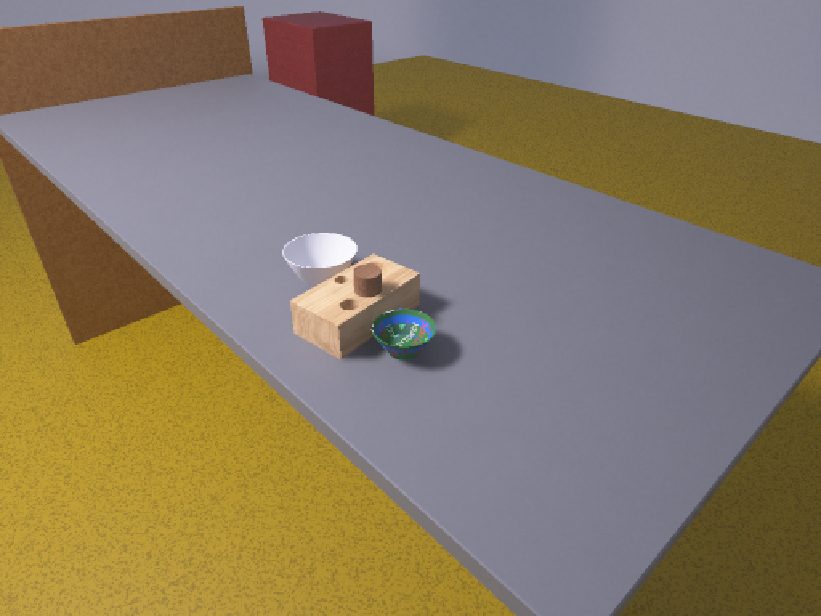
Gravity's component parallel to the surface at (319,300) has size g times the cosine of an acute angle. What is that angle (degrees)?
90 deg.
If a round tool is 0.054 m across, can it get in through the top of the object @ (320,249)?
Yep.
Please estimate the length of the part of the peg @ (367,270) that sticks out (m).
0.031 m.
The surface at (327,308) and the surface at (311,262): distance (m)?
0.205 m.
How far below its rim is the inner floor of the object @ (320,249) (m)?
0.051 m.
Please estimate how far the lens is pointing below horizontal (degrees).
34 deg.
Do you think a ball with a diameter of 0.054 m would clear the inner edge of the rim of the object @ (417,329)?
Yep.
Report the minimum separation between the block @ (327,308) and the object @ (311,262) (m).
0.015 m.
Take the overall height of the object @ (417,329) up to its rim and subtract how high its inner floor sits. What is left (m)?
0.030 m.
